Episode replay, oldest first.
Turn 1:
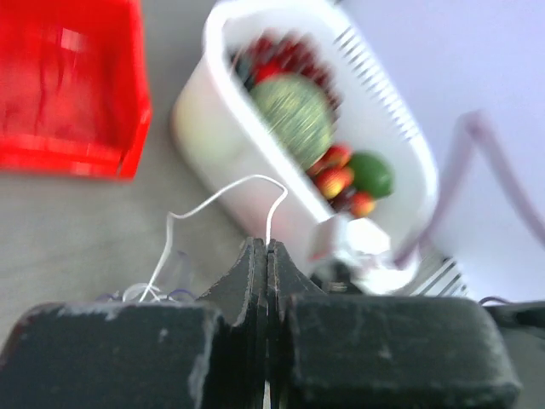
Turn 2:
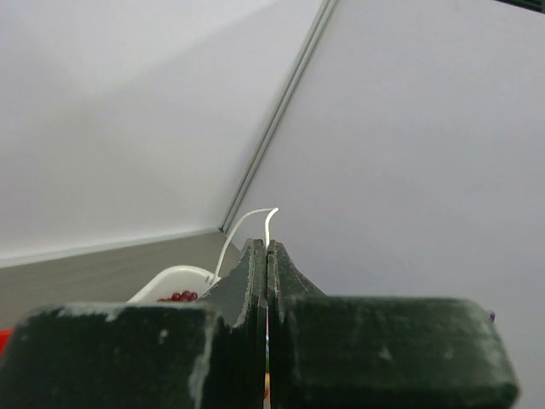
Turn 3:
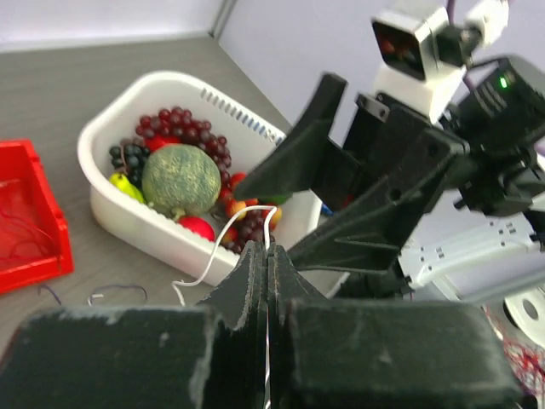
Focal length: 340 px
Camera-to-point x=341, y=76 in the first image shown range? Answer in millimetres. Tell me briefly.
483 mm from the camera.
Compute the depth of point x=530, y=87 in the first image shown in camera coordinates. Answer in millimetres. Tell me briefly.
Approximately 621 mm.
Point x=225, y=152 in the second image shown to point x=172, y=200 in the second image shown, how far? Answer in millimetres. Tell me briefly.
About 216 mm, straight-line.
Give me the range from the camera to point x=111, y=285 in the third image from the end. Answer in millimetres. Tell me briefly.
Looks like 304 mm.
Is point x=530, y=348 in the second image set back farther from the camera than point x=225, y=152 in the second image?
No.
